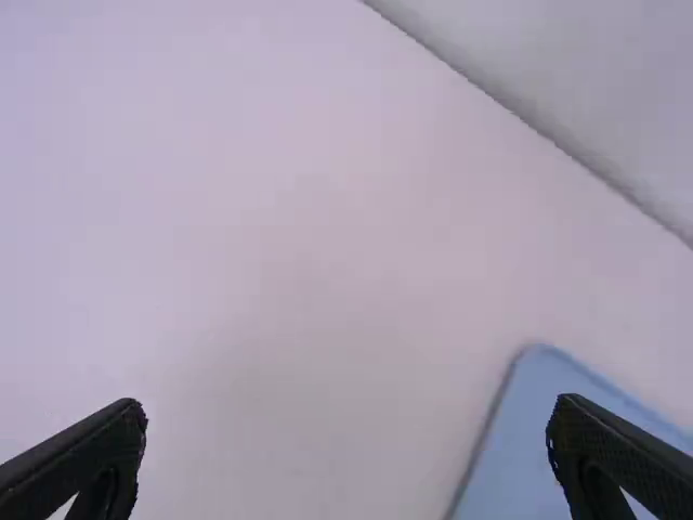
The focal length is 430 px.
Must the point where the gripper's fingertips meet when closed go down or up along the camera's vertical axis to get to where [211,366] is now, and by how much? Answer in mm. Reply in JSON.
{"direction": "down", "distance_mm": 37}

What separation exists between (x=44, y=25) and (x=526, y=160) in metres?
0.42

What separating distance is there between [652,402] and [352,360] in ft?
0.99

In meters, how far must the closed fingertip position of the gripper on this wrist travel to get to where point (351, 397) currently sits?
0.24

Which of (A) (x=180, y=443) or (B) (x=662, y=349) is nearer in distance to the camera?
(A) (x=180, y=443)

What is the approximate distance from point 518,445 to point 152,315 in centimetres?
30.7

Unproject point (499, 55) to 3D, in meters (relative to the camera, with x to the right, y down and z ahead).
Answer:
(0.144, -0.199, 0.400)

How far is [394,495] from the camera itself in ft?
1.04

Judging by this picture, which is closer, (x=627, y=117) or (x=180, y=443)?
(x=180, y=443)

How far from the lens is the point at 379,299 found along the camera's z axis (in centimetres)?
34.3

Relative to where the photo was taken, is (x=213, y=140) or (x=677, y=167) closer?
(x=213, y=140)

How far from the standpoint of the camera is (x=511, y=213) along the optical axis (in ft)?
1.30

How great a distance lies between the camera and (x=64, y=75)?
307mm

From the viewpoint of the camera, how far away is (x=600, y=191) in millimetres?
435

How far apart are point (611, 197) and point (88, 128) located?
48.1 centimetres

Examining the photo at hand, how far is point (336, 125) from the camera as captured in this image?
362mm

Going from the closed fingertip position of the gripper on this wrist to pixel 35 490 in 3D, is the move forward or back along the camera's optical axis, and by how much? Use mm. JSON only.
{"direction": "back", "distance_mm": 32}

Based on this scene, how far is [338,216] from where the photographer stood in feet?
1.14

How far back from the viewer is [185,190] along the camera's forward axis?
316mm

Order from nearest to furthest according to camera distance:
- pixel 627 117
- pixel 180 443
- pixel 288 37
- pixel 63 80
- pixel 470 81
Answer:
pixel 180 443
pixel 63 80
pixel 288 37
pixel 627 117
pixel 470 81

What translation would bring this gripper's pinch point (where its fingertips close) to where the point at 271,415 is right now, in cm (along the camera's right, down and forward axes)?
(-5.6, 7.3, 20.9)

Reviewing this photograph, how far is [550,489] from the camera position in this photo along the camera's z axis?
0.35 metres

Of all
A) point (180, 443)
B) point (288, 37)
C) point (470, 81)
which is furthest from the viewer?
point (470, 81)

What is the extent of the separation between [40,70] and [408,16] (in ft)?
1.04

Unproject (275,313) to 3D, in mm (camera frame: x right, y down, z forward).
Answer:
(-54, 36, 318)

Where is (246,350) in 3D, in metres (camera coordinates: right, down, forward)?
(-0.073, 0.062, 0.307)

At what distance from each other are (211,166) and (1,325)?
0.17 m
